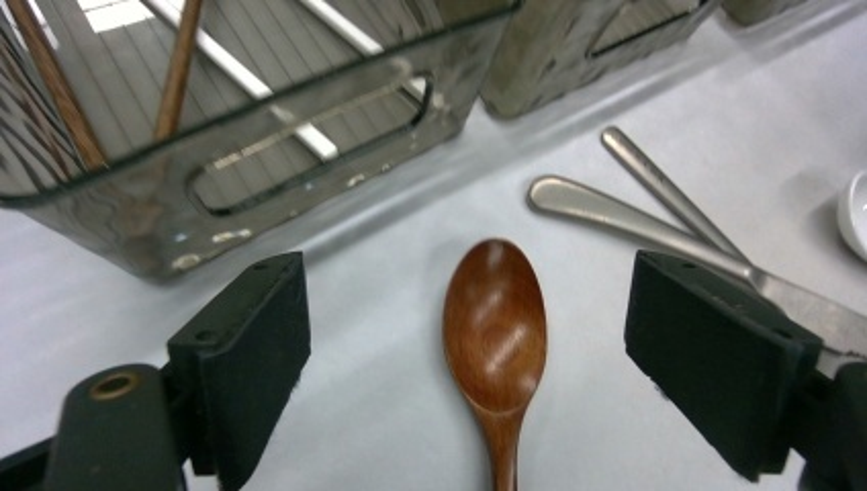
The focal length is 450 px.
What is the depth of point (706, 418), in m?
0.077
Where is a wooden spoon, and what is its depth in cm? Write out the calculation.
Pixel: (495, 332)
Edges: (448, 365), (544, 365)
Apparent size = 544 − 448 = 96 px
Real size ≈ 3.7 cm
Depth = focal length × real size / apparent size = 450 × 3.7 / 96 = 17.3 cm
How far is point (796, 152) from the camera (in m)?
0.248
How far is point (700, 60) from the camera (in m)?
0.259
